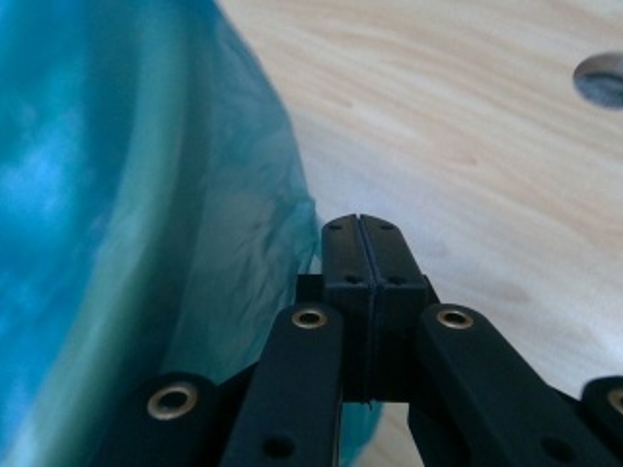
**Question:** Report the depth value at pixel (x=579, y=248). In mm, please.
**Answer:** 234mm.

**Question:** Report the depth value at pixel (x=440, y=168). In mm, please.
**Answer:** 273mm.

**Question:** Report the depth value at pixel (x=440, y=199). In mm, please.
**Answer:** 264mm.

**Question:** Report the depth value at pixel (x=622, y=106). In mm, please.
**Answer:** 267mm.

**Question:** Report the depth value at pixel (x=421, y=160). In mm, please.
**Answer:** 278mm.

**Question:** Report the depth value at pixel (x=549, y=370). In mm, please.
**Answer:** 211mm.

